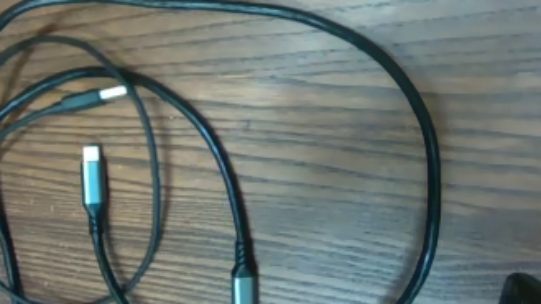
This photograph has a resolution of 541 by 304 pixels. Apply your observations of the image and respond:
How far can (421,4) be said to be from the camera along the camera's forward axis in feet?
0.676

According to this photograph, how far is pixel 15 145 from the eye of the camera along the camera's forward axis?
0.895 ft

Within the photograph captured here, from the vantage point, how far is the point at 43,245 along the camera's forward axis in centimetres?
28.1

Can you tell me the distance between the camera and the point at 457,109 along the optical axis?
211 mm

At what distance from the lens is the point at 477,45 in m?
0.204

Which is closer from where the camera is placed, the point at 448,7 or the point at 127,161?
the point at 448,7

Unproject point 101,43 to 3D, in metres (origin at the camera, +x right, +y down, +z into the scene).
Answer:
(-0.081, -0.052, 0.247)

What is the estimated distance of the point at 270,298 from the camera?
0.250 m

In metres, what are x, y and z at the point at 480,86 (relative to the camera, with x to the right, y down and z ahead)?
(0.080, -0.025, 0.207)

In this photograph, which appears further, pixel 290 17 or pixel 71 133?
pixel 71 133

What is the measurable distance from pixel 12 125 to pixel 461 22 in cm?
21.6

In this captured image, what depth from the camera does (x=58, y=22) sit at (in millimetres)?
251

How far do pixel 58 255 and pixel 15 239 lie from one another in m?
0.028

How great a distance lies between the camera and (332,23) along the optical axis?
215 mm

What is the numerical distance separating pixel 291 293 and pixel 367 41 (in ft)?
0.381

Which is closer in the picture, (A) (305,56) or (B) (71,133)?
(A) (305,56)

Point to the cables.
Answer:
[181, 5]

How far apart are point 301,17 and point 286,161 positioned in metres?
0.062
